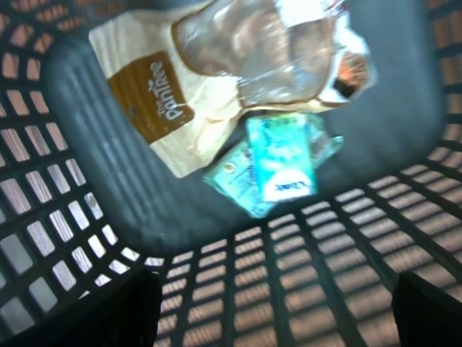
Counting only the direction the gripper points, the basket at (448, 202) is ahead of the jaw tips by 13.8 cm.
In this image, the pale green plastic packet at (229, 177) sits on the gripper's left.
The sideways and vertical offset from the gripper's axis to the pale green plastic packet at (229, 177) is 4.2 cm to the left and 6.0 cm down.
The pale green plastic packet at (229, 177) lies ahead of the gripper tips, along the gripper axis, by 19.2 cm.
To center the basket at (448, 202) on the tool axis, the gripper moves 13.6 cm to the right and 5.5 cm down.
